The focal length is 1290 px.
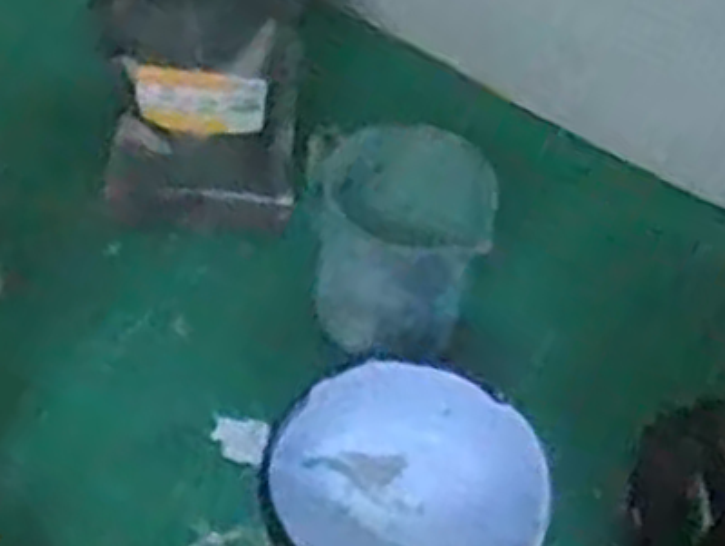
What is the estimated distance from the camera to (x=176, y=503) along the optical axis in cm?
68.3

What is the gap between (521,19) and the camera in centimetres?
88.7

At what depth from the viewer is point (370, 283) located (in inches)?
26.86

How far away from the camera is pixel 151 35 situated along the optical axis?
0.735m

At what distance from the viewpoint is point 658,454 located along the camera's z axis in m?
0.582

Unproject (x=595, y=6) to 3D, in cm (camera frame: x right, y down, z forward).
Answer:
(15.3, -17.5, 84.0)

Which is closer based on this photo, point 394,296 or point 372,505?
point 372,505

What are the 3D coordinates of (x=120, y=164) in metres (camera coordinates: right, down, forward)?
(-0.147, -0.066, 0.787)

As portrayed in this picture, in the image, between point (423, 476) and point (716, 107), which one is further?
point (716, 107)

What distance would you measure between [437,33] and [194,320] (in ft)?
1.018

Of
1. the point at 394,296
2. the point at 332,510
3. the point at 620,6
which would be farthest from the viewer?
the point at 620,6

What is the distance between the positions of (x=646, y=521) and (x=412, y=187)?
0.245 meters

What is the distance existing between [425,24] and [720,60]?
22.7 centimetres

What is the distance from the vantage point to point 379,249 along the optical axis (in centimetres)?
68.3

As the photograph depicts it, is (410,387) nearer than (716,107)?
Yes

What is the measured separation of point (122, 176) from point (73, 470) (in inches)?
7.37

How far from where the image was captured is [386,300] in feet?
2.238

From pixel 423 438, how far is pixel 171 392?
0.173m

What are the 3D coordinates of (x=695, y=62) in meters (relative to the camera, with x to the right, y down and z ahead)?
(0.214, -0.135, 0.820)

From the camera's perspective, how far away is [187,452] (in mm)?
701

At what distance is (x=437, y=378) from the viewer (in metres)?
0.622

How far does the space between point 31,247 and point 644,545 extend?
420 mm

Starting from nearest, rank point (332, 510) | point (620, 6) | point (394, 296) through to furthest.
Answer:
point (332, 510) < point (394, 296) < point (620, 6)
